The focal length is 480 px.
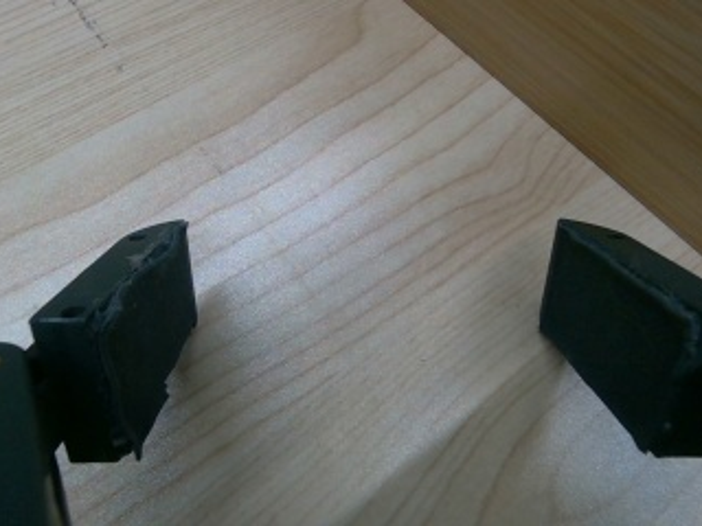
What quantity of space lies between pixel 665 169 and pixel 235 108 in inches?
4.07

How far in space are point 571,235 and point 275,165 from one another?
0.227 feet

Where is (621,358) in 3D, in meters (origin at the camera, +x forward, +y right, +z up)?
(0.072, 0.041, -0.014)

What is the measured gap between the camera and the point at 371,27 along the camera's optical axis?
139 millimetres

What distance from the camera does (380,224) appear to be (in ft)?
0.36

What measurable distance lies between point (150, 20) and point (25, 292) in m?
0.09

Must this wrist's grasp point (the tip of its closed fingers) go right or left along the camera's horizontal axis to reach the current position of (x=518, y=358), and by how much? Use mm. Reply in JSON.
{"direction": "right", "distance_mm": 28}

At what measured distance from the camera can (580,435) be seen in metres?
0.09

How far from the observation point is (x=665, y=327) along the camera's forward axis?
0.212 feet

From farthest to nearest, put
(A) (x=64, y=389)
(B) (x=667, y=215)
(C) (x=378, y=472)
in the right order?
(B) (x=667, y=215)
(C) (x=378, y=472)
(A) (x=64, y=389)

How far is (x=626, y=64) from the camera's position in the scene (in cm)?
10.0

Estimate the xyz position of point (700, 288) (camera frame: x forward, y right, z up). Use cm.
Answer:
(6.6, 4.8, -0.3)

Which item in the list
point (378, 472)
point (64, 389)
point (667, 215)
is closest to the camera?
point (64, 389)

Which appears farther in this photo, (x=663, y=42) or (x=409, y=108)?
(x=409, y=108)

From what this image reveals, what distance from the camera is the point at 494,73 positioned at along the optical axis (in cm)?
13.1

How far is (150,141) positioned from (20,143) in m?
0.03

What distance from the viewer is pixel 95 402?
0.06 metres

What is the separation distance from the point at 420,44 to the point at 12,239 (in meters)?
0.12

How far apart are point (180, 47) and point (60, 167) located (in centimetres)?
4.8

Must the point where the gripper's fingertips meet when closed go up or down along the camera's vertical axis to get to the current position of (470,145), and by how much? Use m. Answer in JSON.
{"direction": "up", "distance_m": 0.032}

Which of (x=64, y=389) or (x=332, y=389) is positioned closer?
(x=64, y=389)

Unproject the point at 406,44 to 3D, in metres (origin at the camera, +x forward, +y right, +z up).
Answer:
(0.137, 0.016, 0.063)

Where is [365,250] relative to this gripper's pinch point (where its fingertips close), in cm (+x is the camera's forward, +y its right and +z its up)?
(-0.3, -0.4, 0.5)

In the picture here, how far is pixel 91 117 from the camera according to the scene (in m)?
0.12

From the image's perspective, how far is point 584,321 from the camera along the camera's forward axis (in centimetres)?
8.0

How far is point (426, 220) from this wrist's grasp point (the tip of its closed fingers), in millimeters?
16
